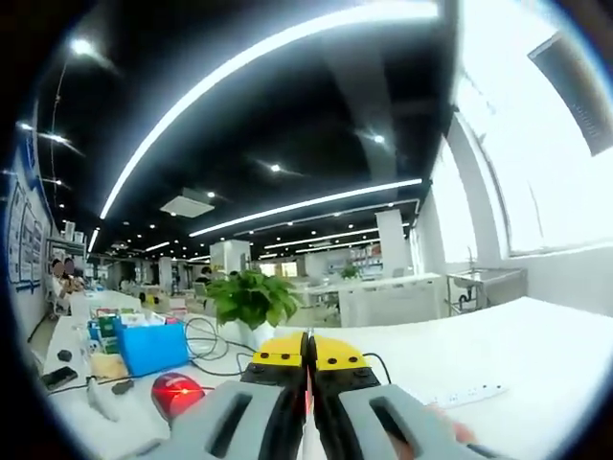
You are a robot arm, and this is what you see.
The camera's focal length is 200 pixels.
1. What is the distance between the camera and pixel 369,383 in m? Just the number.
0.07
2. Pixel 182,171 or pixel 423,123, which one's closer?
pixel 423,123
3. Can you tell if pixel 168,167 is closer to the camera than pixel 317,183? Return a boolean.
true
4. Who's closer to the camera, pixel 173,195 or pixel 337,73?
pixel 337,73
